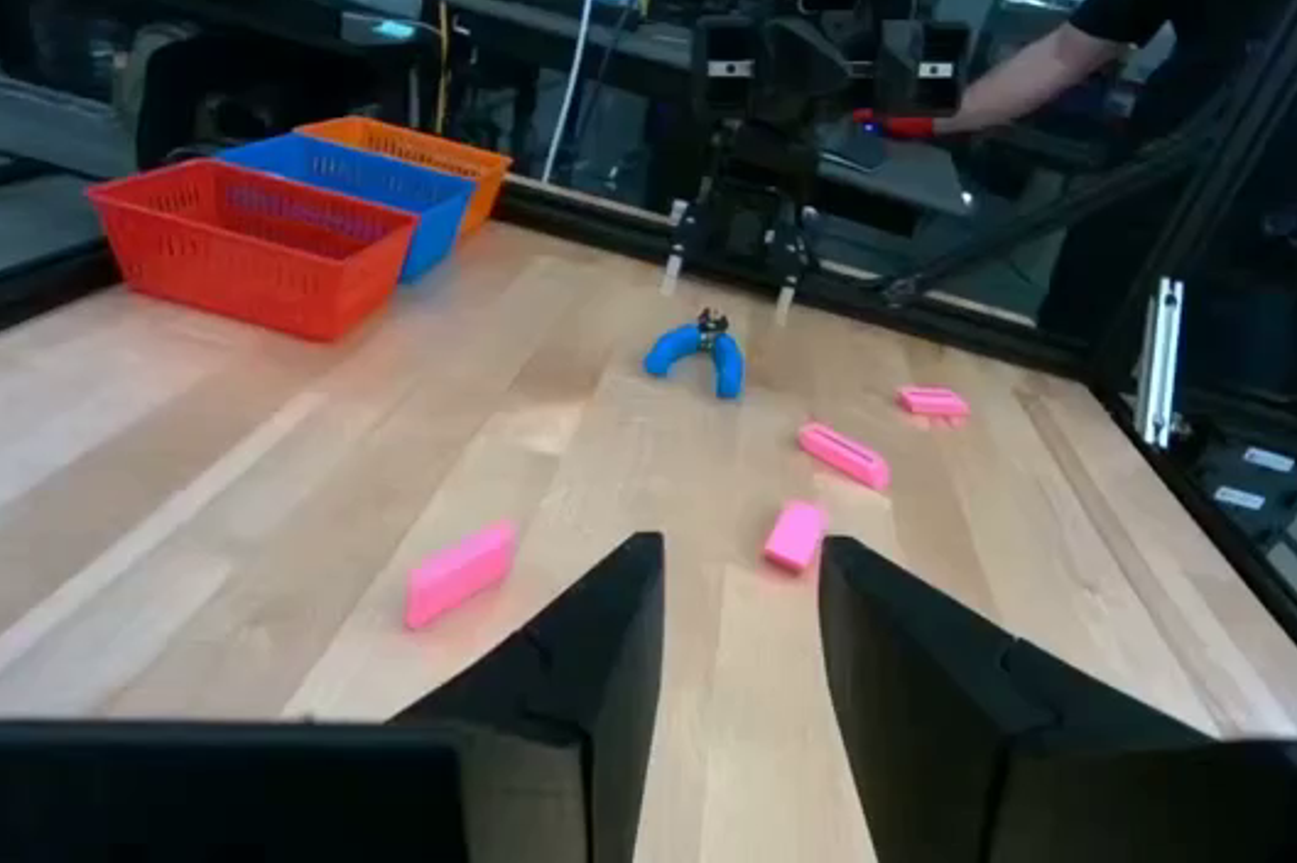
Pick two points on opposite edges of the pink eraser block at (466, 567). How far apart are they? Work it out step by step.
Physical size ≈ 5.1 cm
Edges: (408, 602), (514, 540)
Size in pixels = √((514 − 408)² + (602 − 540)²) = 123 px
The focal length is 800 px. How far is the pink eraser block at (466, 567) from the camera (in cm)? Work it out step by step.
Distance = focal length × physical size ÷ size in pixels = 800 × 5.1 ÷ 123 = 33.2 cm
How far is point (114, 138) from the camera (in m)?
3.190
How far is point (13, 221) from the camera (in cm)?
231.3
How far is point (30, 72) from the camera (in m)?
3.220
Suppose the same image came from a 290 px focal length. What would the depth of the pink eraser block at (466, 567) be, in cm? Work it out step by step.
Distance = focal length × physical size ÷ size in pixels = 290 × 5.1 ÷ 123 = 12.0 cm
